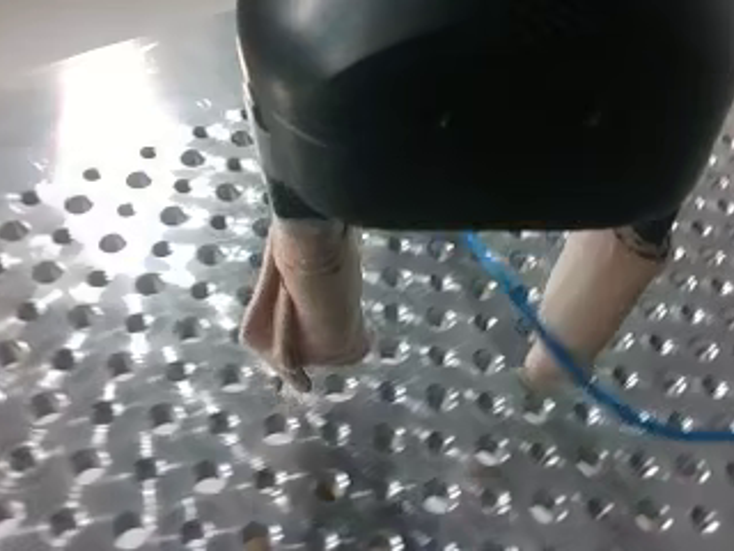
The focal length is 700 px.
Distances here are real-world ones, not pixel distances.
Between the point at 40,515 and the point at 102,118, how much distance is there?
5.57 inches

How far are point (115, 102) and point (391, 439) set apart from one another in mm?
159

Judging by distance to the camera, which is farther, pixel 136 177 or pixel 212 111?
pixel 212 111

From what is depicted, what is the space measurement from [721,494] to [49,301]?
0.620 feet

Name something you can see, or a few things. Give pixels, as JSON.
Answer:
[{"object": "cable", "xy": [565, 354]}]

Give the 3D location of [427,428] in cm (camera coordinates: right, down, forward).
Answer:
(1.6, 4.1, 18.4)

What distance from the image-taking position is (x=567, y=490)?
0.176 m

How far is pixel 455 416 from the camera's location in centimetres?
18.7

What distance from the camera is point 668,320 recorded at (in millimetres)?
220

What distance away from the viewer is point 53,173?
0.229 meters

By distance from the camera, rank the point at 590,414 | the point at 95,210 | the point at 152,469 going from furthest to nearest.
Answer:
the point at 95,210 > the point at 590,414 > the point at 152,469

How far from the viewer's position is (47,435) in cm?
17.1

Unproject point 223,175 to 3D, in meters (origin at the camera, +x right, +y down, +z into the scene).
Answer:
(-0.048, -0.033, 0.238)

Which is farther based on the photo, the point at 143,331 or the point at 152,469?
the point at 143,331

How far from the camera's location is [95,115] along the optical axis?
24.9cm

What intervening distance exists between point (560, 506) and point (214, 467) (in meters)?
0.087

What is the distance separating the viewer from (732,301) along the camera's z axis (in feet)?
0.752

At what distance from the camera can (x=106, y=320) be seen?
0.194 metres
